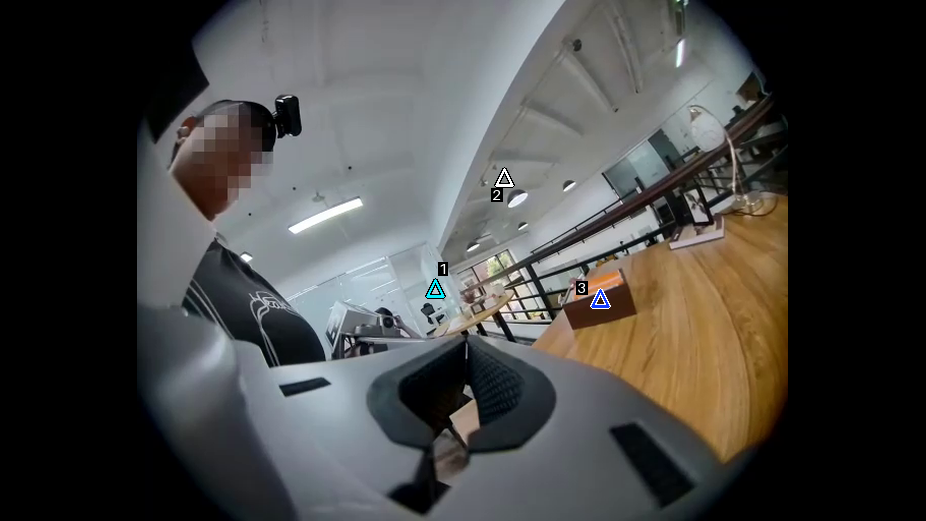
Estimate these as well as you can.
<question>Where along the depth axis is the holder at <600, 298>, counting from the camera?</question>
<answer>Roughly 34 cm.</answer>
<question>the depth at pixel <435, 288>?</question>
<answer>About 360 cm from the camera.</answer>
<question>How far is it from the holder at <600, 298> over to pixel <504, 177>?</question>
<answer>It's about 487 cm.</answer>
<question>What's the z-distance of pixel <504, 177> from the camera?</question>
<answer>It's roughly 433 cm from the lens.</answer>
